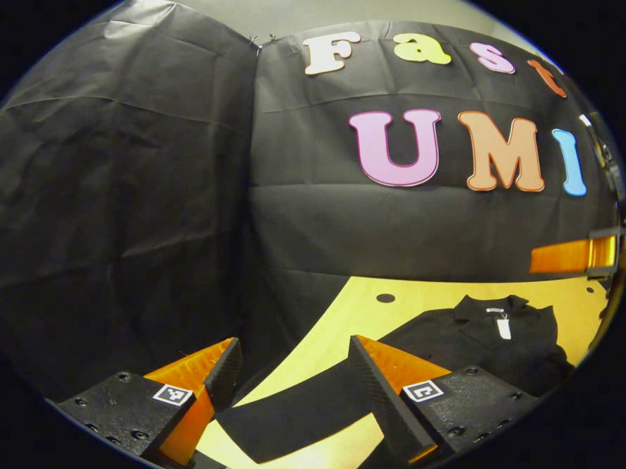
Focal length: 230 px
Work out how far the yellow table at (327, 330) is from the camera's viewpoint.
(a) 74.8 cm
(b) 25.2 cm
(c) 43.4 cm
(c) 43.4 cm
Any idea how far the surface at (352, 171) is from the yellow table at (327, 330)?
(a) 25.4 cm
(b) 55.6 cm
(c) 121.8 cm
(b) 55.6 cm
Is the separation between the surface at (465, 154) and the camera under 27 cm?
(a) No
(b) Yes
(a) No
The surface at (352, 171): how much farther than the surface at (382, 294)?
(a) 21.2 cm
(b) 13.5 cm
(b) 13.5 cm
